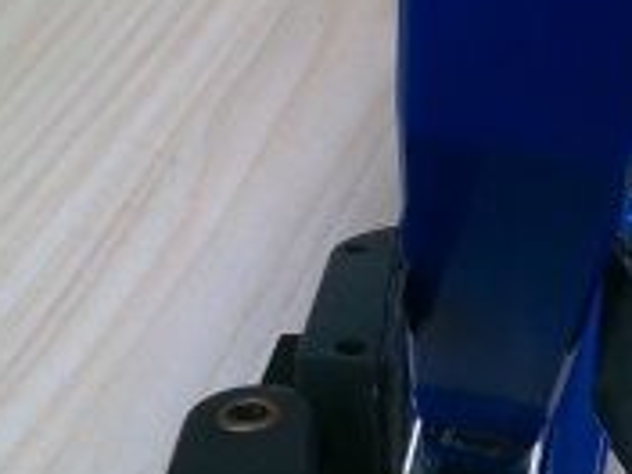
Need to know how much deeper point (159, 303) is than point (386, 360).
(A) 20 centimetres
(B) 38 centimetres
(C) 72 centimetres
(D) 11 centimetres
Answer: D
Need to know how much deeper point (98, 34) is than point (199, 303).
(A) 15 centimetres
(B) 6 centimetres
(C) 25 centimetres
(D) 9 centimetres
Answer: B
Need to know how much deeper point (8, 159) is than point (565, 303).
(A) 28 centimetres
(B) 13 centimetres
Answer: B
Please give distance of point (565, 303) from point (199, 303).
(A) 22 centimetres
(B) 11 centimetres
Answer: B
